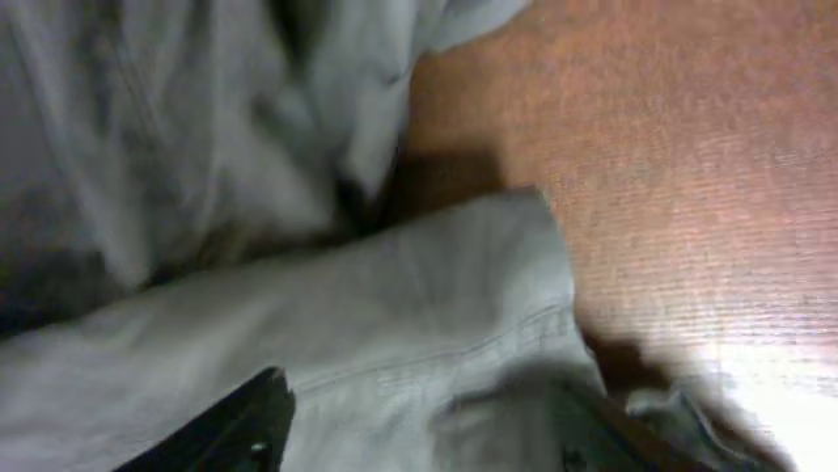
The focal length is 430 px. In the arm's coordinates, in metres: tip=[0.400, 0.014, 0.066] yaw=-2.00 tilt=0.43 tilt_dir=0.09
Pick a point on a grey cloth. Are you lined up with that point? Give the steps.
Grey cloth: pixel (204, 116)
Where the gripper would land: (440, 344)
Error right in the image ≈ -0.067 m
Error up in the image ≈ 0.067 m
Image right, in the arm's axes = (cos(yaw), sin(yaw)) = (cos(-2.00), sin(-2.00)) = (-0.416, -0.909)
Image up, in the arm's axes = (-sin(yaw), cos(yaw)) = (0.909, -0.416)
Move = error right · image right + error up · image up = -0.067 · (-0.416, -0.909) + 0.067 · (0.909, -0.416) = (0.089, 0.033) m
New position = tip + move = (0.400, 0.014) + (0.089, 0.033) = (0.489, 0.047) m
Length of the move = √(0.089² + 0.033²) = 0.095 m
Lined up (within 0.02 m)? 0.095 ≥ 0.02, so no
